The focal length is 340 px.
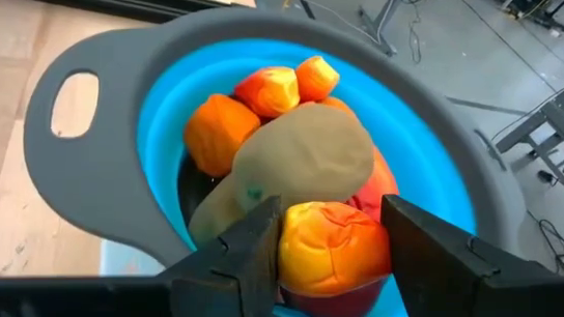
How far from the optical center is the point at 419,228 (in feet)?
0.25

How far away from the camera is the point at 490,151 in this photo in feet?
0.67

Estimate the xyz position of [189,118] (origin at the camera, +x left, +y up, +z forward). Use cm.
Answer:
(4.6, 2.0, 16.8)

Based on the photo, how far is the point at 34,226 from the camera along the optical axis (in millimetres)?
289

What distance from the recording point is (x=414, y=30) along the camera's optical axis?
135.49 inches

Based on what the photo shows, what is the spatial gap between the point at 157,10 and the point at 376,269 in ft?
1.74

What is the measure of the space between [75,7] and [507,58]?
503.9 cm

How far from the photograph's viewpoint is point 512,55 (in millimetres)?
4286

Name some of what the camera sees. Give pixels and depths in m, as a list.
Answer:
- blue bowl (100,160): 0.107 m
- orange-red fruit (334,248): 0.090 m

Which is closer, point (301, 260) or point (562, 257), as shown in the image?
point (301, 260)

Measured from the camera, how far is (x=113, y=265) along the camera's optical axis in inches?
11.47

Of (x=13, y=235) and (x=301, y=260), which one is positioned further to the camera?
(x=13, y=235)

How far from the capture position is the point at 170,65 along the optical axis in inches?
6.28

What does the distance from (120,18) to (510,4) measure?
705.2 cm

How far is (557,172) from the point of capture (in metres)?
2.25

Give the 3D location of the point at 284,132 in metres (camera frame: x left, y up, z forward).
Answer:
(-0.001, 0.010, 0.122)

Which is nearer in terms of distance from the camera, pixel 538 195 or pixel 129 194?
pixel 129 194

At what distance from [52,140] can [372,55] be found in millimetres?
188
